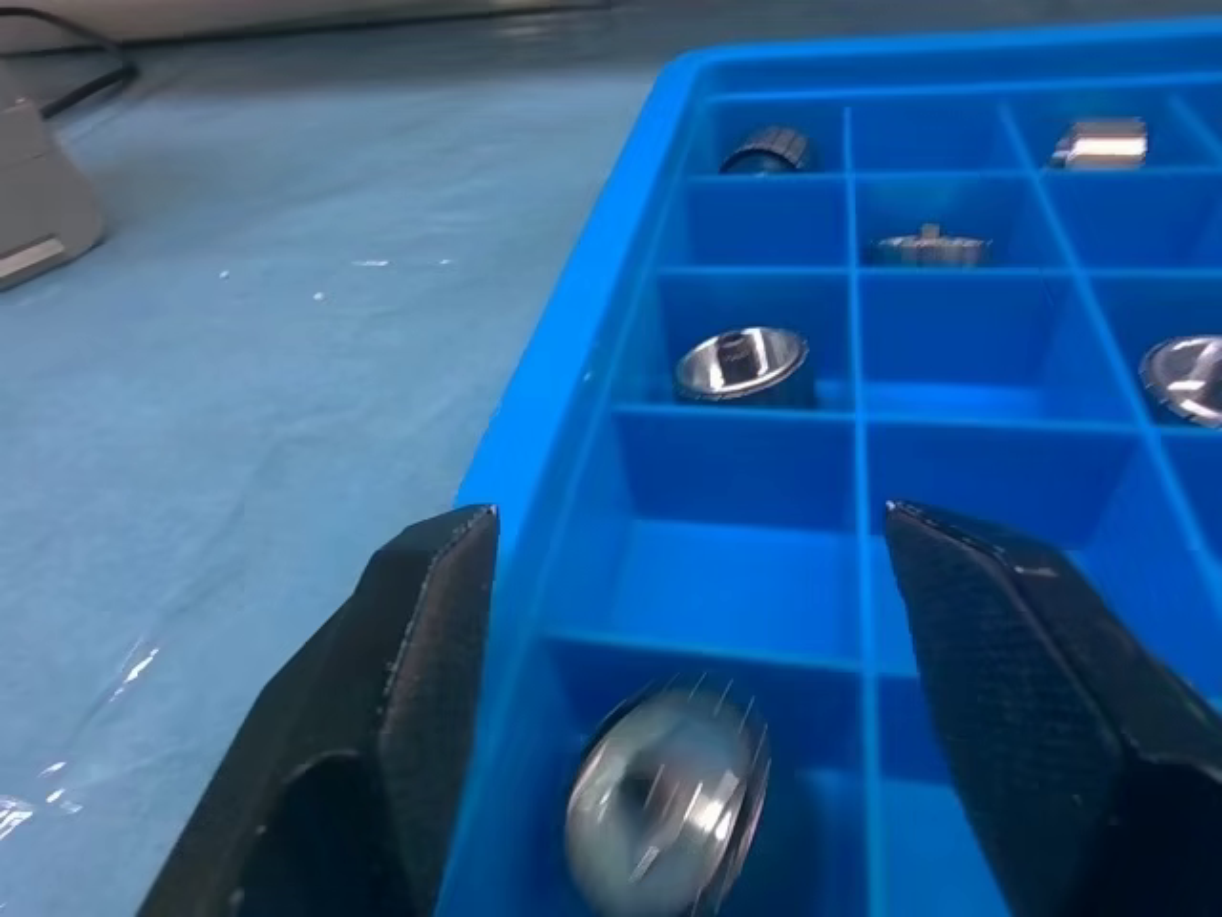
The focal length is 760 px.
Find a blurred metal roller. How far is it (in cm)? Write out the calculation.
Location: (669, 799)
Edge pixels: (578, 779), (755, 832)
Apparent size = sqrt((755 - 578)^2 + (832 - 779)^2) = 185 px
Physical size: about 2.6 cm
Distance from the camera = focal length * physical size / apparent size = 760 * 2.6 / 185 = 10.7 cm
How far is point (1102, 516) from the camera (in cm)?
14.4
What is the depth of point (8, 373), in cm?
27.5
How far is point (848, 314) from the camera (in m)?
0.184
